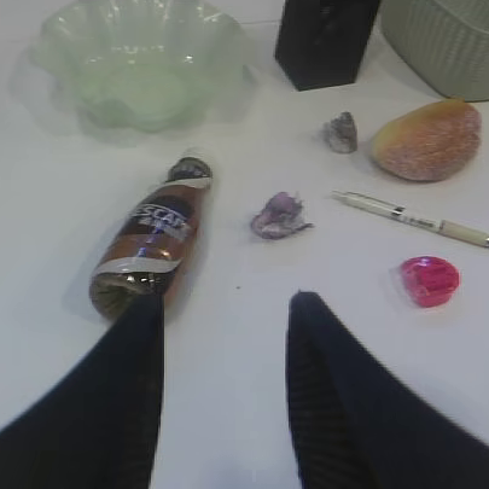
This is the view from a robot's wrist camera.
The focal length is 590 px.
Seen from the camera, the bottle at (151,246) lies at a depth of 40.4 cm.
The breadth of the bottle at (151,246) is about 5.1 cm.
